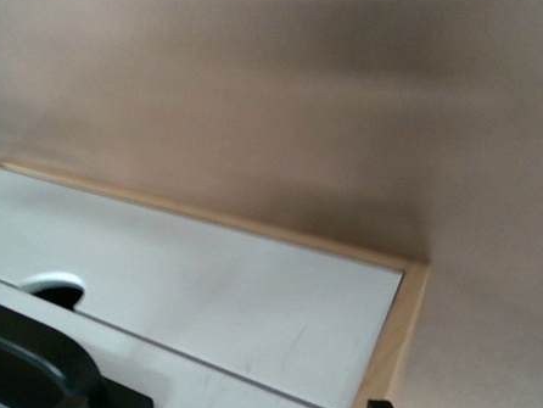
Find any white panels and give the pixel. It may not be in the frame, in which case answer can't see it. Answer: (189,297)
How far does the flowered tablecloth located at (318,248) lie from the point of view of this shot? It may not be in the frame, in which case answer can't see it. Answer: can't see it
